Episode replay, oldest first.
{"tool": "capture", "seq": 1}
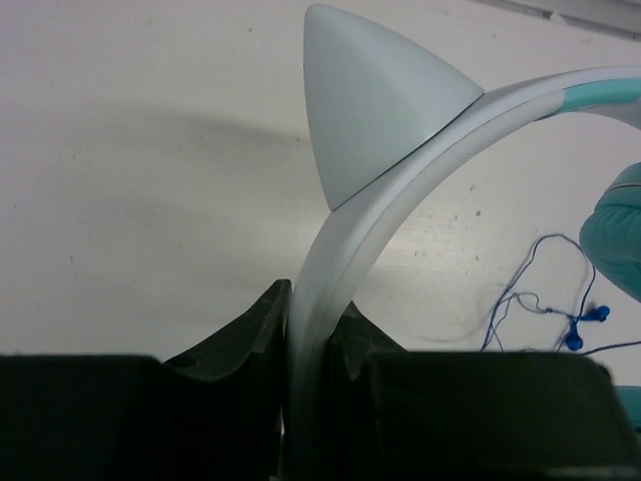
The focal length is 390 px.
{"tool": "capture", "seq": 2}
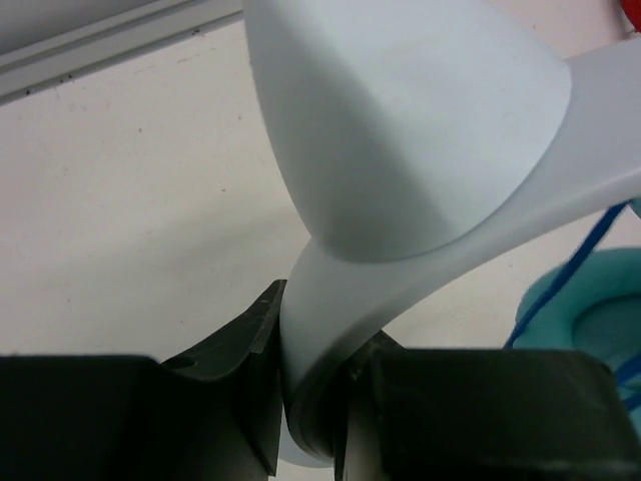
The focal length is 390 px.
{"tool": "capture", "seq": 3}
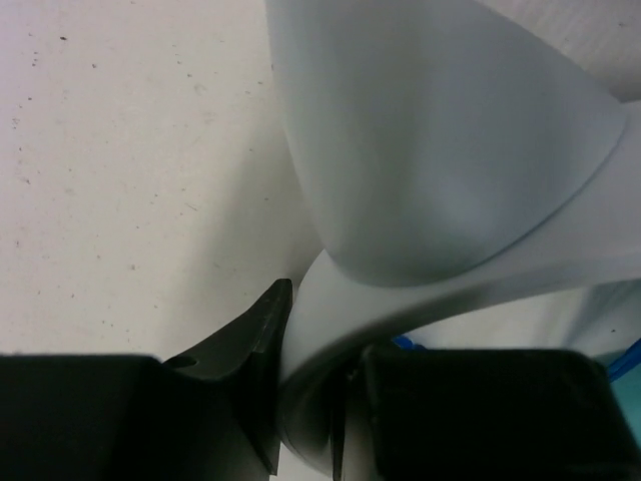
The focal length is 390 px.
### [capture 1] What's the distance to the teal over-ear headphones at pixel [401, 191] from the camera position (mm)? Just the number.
86

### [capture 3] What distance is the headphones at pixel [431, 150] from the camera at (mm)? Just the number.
77

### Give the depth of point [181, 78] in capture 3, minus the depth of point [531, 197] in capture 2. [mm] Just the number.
47

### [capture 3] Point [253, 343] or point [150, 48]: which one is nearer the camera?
point [253, 343]

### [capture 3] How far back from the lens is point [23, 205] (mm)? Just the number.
152

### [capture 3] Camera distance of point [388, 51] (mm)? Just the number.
80

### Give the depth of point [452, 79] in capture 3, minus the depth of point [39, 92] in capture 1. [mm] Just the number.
-262

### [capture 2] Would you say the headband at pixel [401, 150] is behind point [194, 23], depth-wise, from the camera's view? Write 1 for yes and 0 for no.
0

